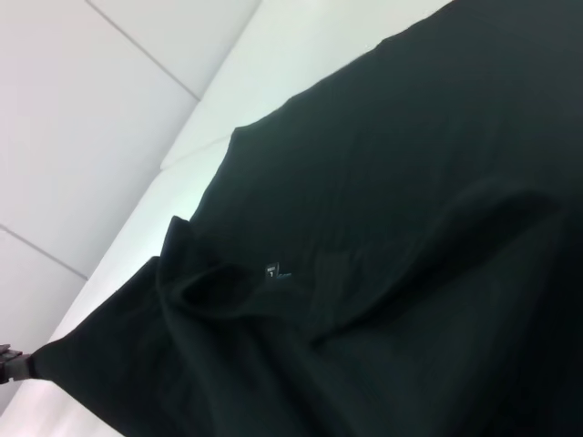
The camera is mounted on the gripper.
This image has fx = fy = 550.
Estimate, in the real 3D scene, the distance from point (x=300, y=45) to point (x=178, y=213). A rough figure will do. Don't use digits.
two hundred ninety-four millimetres
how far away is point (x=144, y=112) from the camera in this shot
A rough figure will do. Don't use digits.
one thousand six millimetres
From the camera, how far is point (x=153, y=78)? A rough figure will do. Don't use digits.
one thousand twenty-one millimetres
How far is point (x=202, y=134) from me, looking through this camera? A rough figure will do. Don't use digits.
eight hundred ninety-three millimetres
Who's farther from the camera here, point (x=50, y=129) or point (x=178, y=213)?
point (x=50, y=129)
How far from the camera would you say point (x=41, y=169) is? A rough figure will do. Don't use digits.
eight hundred ninety-five millimetres
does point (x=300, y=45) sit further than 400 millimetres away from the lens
yes
